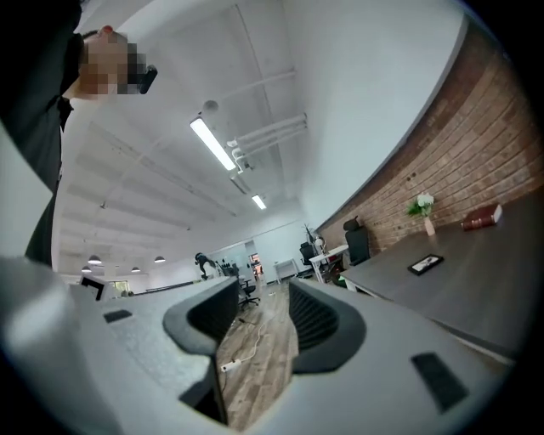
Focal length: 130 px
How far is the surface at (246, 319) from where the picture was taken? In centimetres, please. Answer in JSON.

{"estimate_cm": 220}

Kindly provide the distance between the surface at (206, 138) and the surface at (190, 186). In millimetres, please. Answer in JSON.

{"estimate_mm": 1999}

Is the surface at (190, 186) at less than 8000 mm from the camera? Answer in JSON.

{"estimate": true}

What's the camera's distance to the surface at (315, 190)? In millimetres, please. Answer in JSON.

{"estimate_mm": 2831}

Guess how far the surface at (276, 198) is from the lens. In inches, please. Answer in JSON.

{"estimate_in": 201}

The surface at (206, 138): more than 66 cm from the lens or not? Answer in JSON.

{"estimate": true}

